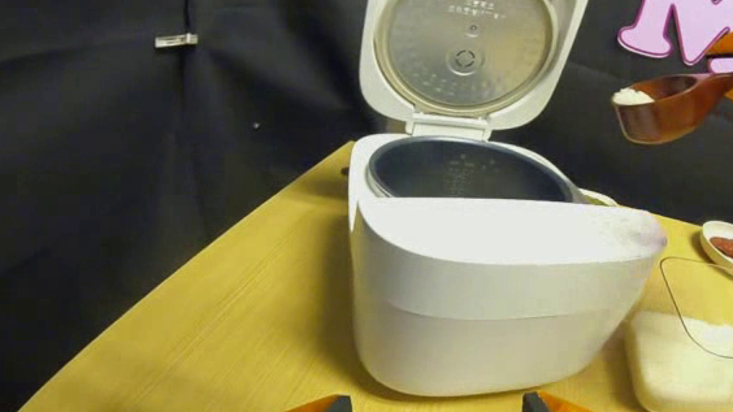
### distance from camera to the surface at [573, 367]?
about 11.7 inches

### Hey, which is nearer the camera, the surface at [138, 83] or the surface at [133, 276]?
the surface at [138, 83]

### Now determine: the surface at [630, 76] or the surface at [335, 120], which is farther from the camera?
the surface at [335, 120]

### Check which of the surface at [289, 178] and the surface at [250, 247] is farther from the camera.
the surface at [289, 178]

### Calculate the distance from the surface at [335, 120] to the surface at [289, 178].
about 7.5 inches

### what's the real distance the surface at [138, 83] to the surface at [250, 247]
about 19.3 inches

